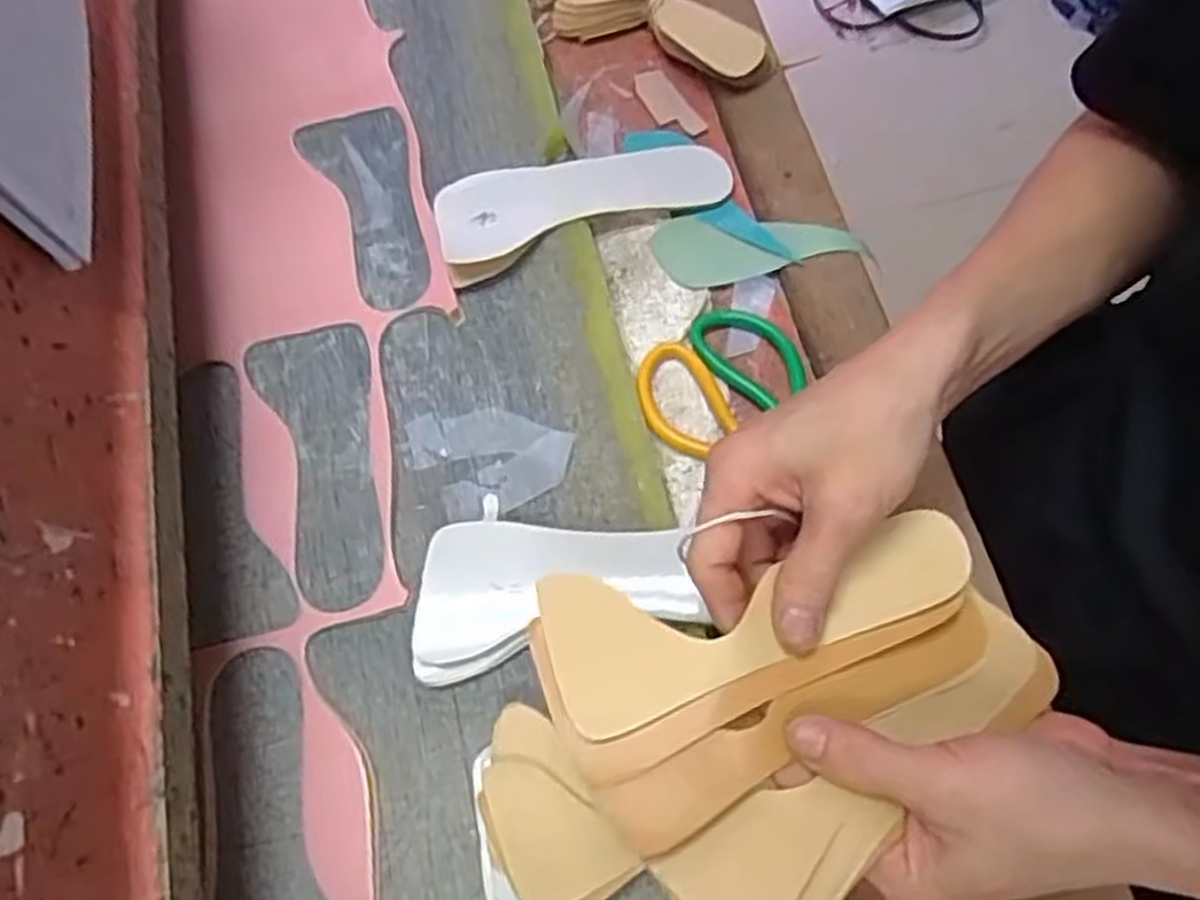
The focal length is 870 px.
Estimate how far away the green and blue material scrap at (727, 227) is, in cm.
60.5
